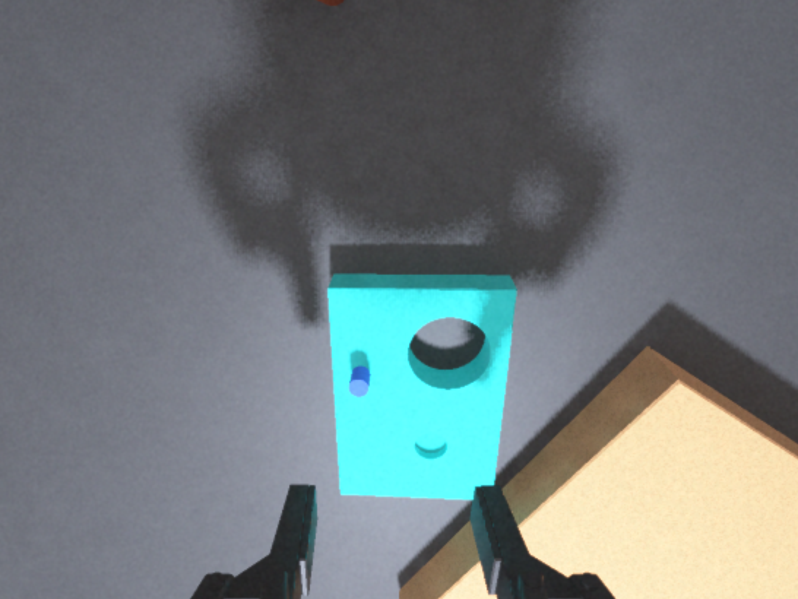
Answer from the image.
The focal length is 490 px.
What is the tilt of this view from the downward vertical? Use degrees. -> 22
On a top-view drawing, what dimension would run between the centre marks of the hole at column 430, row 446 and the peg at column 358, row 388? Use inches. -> 1.8
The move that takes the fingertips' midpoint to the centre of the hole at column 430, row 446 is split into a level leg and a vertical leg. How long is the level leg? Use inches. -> 0.7
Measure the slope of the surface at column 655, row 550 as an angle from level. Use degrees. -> 0
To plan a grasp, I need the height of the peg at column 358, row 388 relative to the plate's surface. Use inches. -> 0.4
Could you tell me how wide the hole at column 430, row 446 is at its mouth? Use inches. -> 0.5
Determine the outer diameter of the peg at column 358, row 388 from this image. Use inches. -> 0.3
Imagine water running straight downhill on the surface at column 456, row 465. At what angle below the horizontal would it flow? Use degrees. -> 0
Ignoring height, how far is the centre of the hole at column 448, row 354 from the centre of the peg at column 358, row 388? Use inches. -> 1.4
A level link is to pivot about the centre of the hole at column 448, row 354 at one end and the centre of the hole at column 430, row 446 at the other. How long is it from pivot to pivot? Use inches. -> 1.7
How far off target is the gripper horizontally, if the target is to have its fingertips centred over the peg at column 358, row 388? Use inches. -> 1.1
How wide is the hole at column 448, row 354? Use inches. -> 1.2
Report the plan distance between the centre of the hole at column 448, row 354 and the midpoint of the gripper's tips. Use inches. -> 1.5
